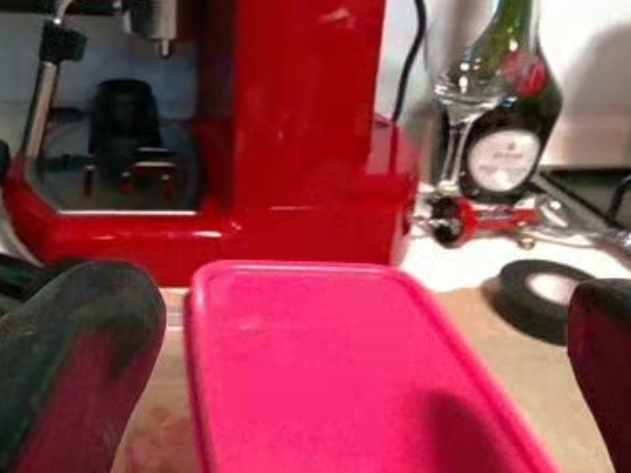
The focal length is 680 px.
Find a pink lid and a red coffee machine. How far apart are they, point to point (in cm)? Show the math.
Pink lid: pixel (358, 432), depth ≈ 12.9 cm
Red coffee machine: pixel (235, 34), depth ≈ 35.9 cm
Offset across the image ≈ 15.1 cm
Depth offset = 35.9 − 12.9 = 23.0 cm
Distance = √(offset across the image² + depth offset²) = √(15.1² + 23.0²) = 27.5 cm
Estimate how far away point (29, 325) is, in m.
0.074
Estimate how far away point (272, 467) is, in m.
0.121
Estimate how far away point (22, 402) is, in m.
0.063
